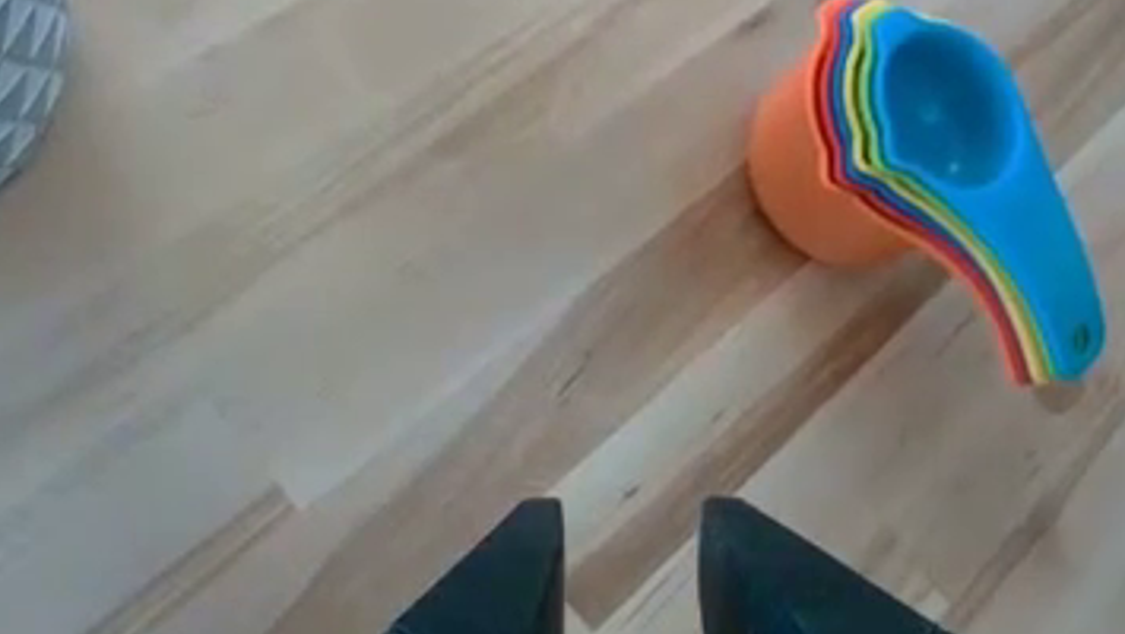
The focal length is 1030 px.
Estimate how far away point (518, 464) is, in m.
0.335
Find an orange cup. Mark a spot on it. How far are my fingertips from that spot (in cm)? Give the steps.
Where the fingertips would meet: at (643, 550), depth: about 11.0 cm
Orange cup: at (828, 223), depth: about 35.5 cm
Forward = object depth - fingertip depth = 35.5 - 11.0 = 24.5 cm
Right of the fingertips: about 8.7 cm
Down from the fingertips: about -7.0 cm
Straight-line distance = sqrt(forward^2 + right^2 + down^2) = sqrt(24.5^2 + 8.7^2 + (-7.0)^2) = 26.9 cm
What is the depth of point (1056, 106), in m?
0.456
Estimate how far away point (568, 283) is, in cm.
35.5
